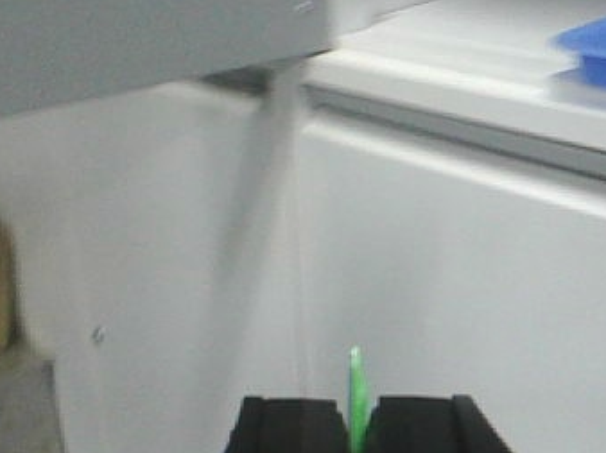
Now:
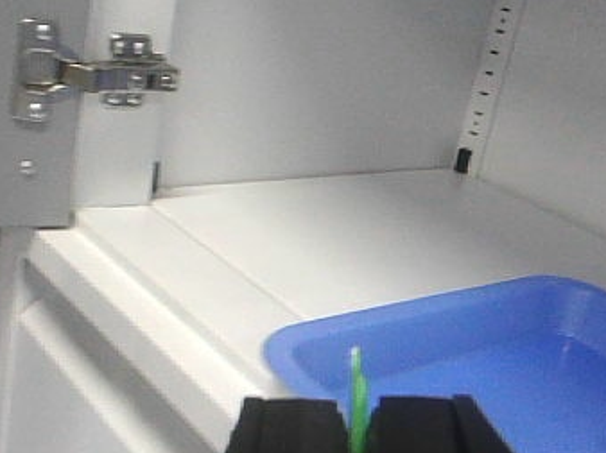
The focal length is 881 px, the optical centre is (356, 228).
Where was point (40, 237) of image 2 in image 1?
[314, 62]
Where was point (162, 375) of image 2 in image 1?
[471, 103]
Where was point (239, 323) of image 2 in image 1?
[503, 67]
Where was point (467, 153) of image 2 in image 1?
out of view
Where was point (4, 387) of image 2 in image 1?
[304, 189]
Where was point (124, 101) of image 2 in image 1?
out of view
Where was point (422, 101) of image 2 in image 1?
out of view
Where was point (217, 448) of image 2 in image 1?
[536, 129]
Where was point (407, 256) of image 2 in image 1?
[573, 18]
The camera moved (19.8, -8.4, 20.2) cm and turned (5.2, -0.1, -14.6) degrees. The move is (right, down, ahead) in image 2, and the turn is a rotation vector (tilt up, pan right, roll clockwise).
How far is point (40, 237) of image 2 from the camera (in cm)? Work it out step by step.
Same point in image 1: (314, 62)
Lens distortion: small
Corrected for the turn = (314, 62) rotated by (-5.2, 0.1, 14.6) degrees = (349, 138)
Parallax in x = 349 - 40 = 309 px
Pixels from centre = 349 - 356 = -7 px
Depth = (focal length * move right - pixels from centre * move ahead) / parallax = (881 * 19.8 - (-7) * 20.2) / 309 = (17443.8 - (-141.4)) / 309 = 17585.2 / 309 = 56.9 cm
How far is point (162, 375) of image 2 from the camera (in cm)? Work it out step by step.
Same point in image 1: (471, 103)
Lens distortion: small
Corrected for the turn = (471, 103) rotated by (-5.2, 0.1, 14.6) degrees = (489, 216)
Parallax in x = 489 - 162 = 327 px
Pixels from centre = 489 - 356 = 133 px
Depth = (focal length * move right - pixels from centre * move ahead) / parallax = (881 * 19.8 - 133 * 20.2) / 327 = (17443.8 - 2686.6) / 327 = 14757.2 / 327 = 45.1 cm
